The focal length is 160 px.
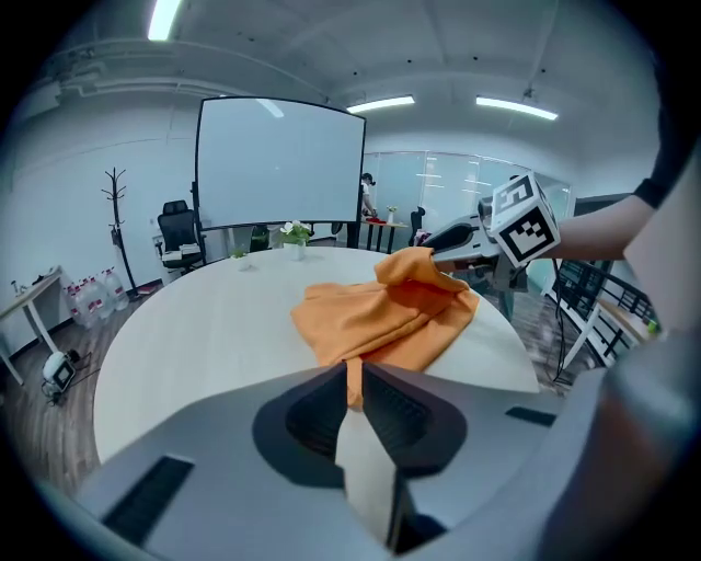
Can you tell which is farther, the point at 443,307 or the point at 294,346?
the point at 443,307

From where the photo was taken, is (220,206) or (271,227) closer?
(220,206)

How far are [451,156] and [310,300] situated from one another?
402.4 centimetres

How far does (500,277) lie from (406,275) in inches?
5.48

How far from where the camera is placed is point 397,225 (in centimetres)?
268.0

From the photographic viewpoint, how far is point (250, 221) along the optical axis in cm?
98.8

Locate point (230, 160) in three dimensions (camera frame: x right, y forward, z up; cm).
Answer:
(-75.3, 75.3, 76.9)

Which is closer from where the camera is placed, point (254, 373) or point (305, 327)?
point (254, 373)

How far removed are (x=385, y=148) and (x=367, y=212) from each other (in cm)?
202.4

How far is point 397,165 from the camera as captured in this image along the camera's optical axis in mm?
3170

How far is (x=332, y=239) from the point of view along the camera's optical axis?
15.242 feet

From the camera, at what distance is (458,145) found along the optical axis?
2371 mm

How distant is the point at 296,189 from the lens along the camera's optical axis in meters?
1.043

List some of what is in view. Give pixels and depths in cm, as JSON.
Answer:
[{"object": "peak", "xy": [411, 266], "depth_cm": 25.6}, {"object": "large screen", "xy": [279, 164], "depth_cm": 91.7}]

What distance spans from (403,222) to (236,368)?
3.865m

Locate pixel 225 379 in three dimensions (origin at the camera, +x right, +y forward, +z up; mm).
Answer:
(-165, 167, -128)

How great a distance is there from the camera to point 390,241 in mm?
3027

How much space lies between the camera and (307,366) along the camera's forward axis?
20.8 centimetres
